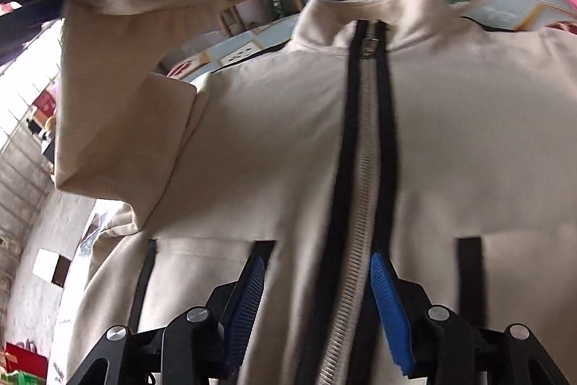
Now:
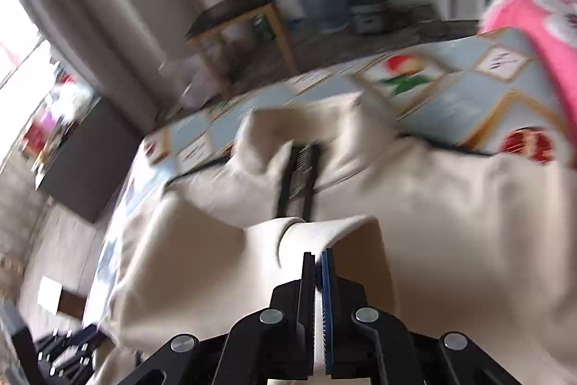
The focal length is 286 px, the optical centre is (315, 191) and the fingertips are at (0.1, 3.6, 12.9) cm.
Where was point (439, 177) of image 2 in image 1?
[499, 46]
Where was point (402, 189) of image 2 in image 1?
[469, 51]
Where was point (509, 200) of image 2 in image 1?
[565, 53]
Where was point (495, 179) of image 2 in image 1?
[548, 37]
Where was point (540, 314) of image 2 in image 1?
out of view
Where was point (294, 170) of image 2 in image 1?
[363, 38]
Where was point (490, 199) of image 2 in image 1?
[550, 51]
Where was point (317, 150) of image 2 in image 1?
[383, 26]
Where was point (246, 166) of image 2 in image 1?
[309, 41]
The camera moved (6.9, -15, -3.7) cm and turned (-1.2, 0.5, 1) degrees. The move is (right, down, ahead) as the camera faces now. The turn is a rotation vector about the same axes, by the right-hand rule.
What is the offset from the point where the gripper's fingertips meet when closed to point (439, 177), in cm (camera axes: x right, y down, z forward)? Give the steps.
Same point in image 1: (499, 46)
Lens distortion: too large to triangulate
Estimated depth ≈ 26.8 cm
Right of the camera ≈ 12.4 cm
Down from the camera ≈ -1.4 cm
Offset = (right, down, depth) - fingertips = (12.4, -1.4, 26.8) - (0.1, 3.6, 12.9) = (12.3, -5.0, 13.9) cm
Is that point where the fingertips would close? no
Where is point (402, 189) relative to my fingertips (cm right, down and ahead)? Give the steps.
Same point in image 1: (469, 51)
Lens distortion: too large to triangulate
Estimated depth ≈ 27.3 cm
Right of the camera ≈ 8.6 cm
Down from the camera ≈ -0.2 cm
Offset = (right, down, depth) - fingertips = (8.6, -0.2, 27.3) - (0.1, 3.6, 12.9) = (8.5, -3.8, 14.4) cm
Is that point where the fingertips would close? no
